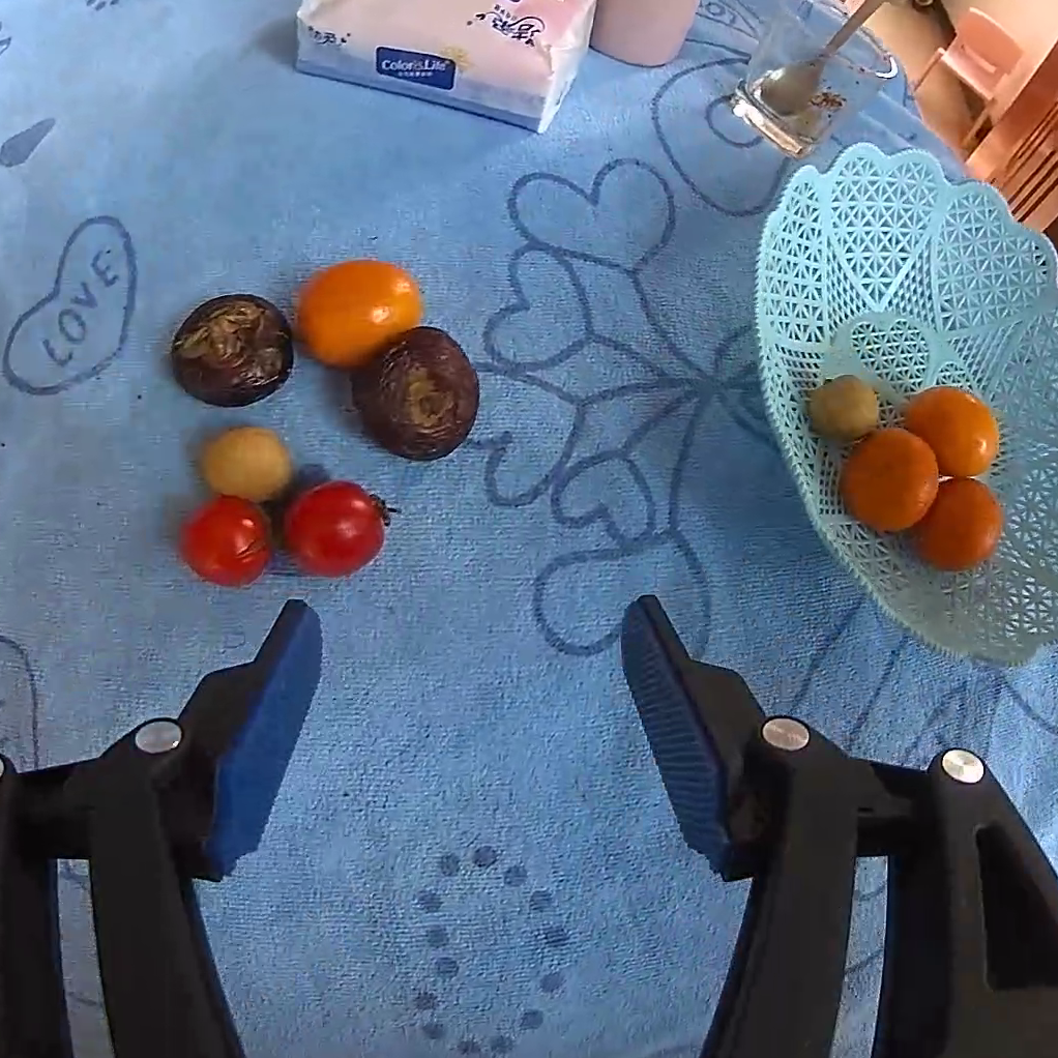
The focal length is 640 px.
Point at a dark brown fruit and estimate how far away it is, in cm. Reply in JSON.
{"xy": [416, 387], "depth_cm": 19.1}
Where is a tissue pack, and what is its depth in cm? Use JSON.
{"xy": [445, 23], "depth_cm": 22.9}
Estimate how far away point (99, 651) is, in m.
0.173
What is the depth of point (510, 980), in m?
0.146
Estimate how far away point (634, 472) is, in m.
0.213
